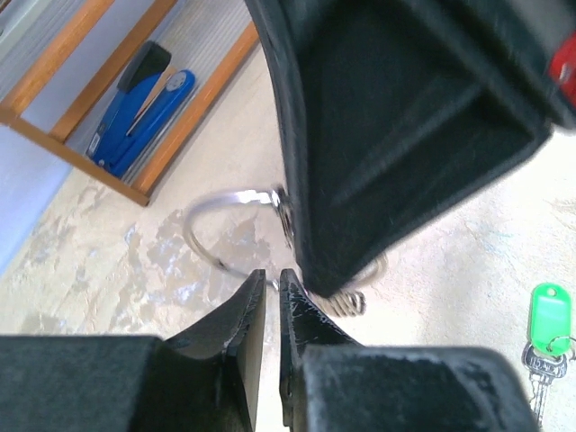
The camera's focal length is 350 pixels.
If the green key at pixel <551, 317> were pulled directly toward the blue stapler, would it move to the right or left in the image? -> left
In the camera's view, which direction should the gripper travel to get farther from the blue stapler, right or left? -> right
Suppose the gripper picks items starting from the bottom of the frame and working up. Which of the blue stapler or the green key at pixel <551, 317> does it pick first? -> the green key
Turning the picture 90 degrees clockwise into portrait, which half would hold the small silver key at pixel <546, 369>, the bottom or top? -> bottom
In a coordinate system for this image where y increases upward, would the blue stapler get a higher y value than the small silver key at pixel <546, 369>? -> yes
